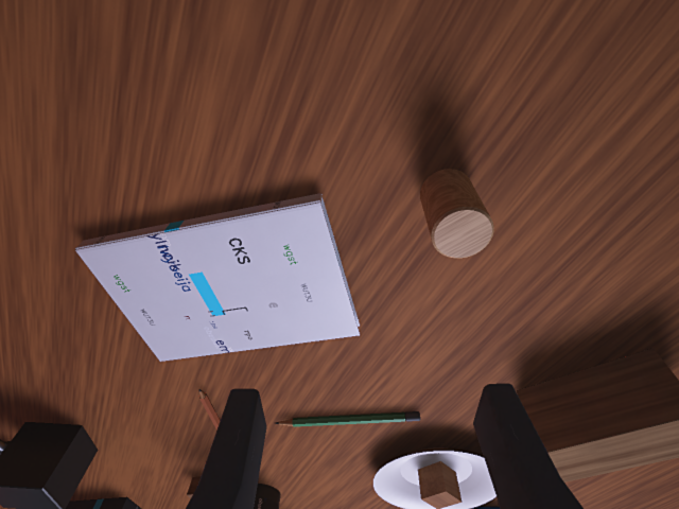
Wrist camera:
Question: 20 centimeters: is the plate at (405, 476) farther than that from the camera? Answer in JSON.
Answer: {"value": true}

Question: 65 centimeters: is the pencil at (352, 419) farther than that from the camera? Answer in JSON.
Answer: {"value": false}

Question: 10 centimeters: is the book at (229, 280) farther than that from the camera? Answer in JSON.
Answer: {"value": true}

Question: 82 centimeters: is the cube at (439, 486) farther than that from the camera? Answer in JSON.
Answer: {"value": false}

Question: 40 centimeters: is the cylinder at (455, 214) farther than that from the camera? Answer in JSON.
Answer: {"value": false}

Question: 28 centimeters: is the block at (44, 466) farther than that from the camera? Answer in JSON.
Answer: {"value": true}

